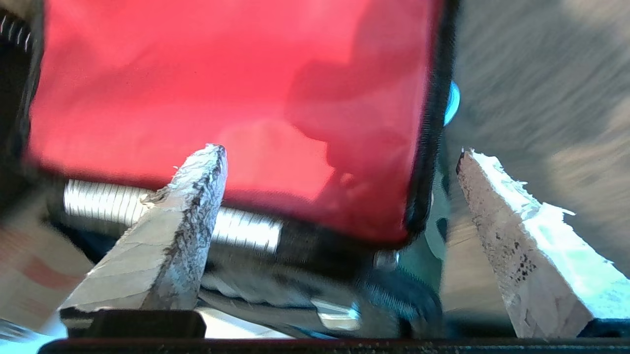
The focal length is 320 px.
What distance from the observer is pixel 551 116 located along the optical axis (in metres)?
0.223

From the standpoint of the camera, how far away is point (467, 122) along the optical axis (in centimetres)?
25.0
